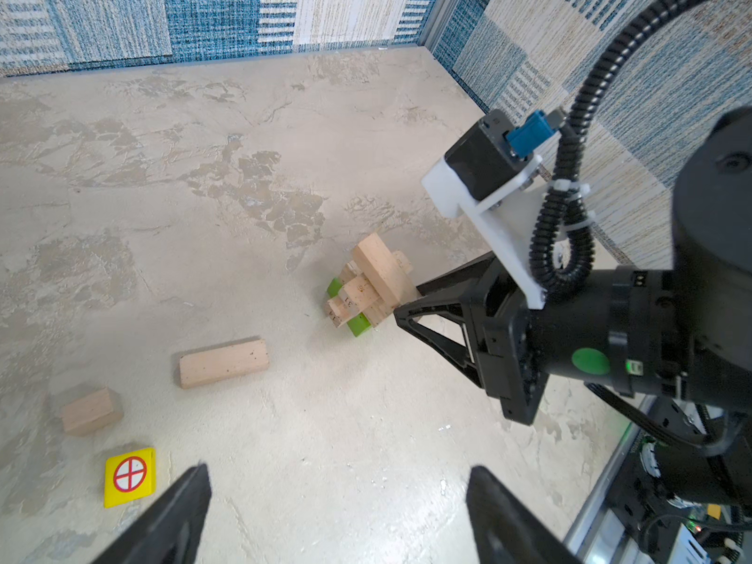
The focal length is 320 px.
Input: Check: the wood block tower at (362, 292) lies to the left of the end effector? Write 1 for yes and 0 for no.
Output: 0
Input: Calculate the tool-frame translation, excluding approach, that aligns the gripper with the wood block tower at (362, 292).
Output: 2.3 cm to the right / 4.9 cm down
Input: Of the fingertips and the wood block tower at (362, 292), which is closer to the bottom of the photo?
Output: the fingertips
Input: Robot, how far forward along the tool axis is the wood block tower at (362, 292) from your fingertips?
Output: 17.4 cm
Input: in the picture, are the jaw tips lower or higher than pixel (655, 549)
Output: higher
